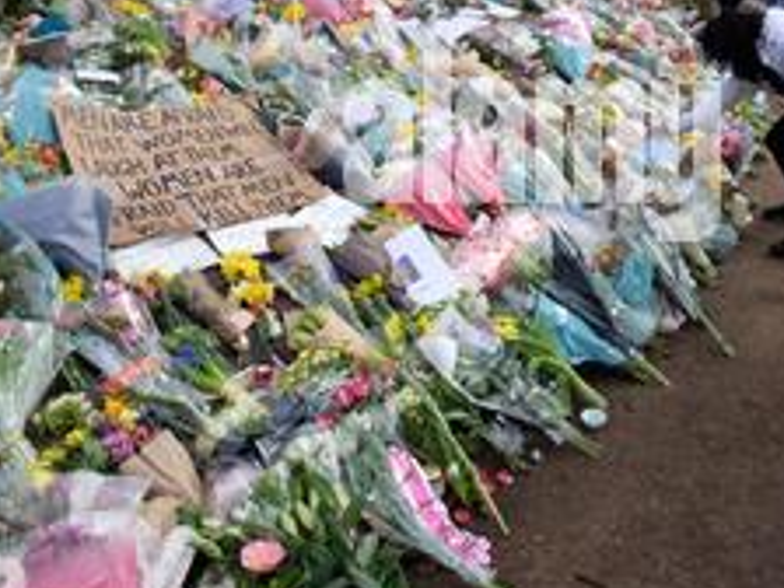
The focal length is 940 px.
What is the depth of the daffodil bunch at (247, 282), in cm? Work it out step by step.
Edges: (233, 253), (261, 310)
Physical size ~ 20.7 cm
Apparent size = sqrt((261 - 233)**2 + (310 - 253)**2) = 64 px
Depth = focal length * physical size / apparent size = 940 * 20.7 / 64 = 304.0 cm
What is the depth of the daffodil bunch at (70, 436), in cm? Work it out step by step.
Edges: (28, 431), (102, 431)
Physical size ~ 19.0 cm
Apparent size = 102 - 28 = 74 px
Depth = focal length * physical size / apparent size = 940 * 19.0 / 74 = 241.4 cm
